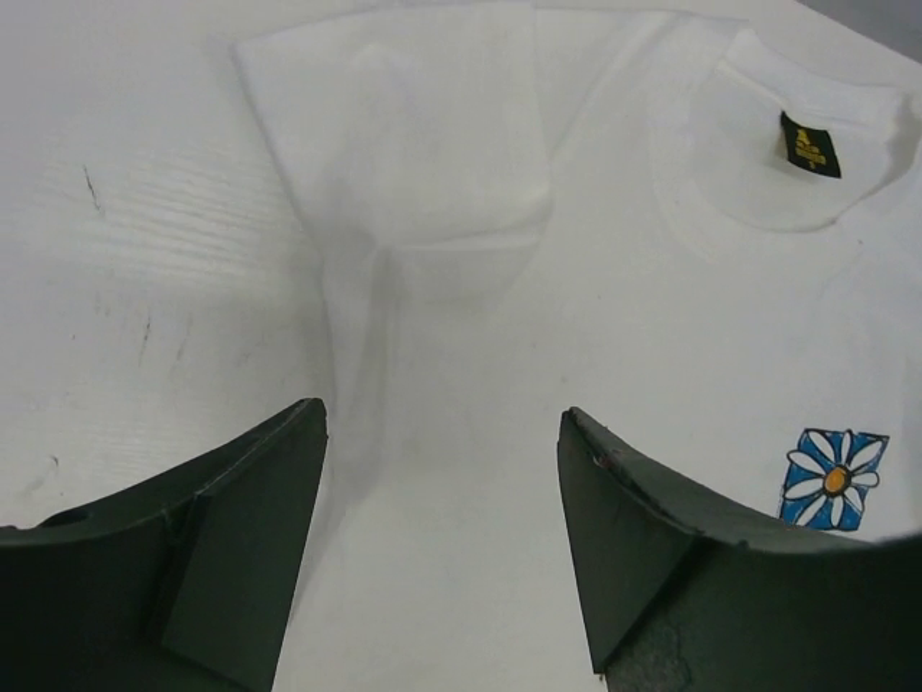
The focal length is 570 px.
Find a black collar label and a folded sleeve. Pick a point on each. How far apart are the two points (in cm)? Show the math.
Black collar label: pixel (810, 143), depth ≈ 31.7 cm
Folded sleeve: pixel (418, 159), depth ≈ 26.0 cm
Difference in the image plane ≈ 22.0 cm
Depth difference = 31.7 − 26.0 = 5.7 cm
Straight-line distance = √(difference in the image plane² + depth difference²) = √(22.0² + 5.7²) = 22.7 cm
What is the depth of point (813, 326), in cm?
34.2
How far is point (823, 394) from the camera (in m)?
0.354
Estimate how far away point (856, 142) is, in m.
0.327
